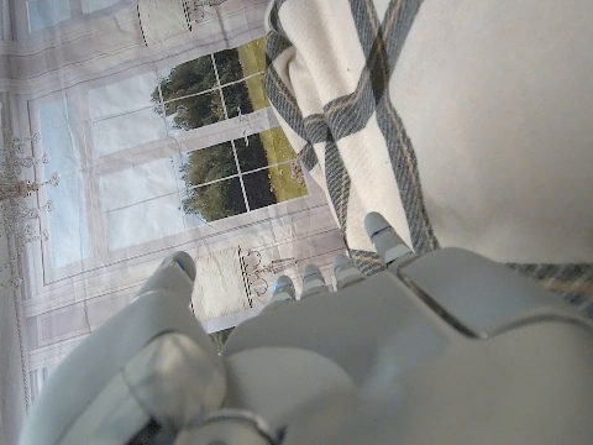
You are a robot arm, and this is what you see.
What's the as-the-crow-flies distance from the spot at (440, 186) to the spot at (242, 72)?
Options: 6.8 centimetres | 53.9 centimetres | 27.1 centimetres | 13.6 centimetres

53.9 centimetres

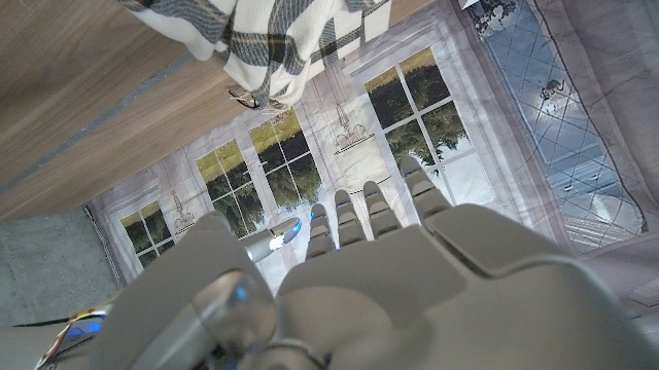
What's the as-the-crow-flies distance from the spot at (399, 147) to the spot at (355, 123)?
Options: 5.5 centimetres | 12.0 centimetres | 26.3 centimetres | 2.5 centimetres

12.0 centimetres

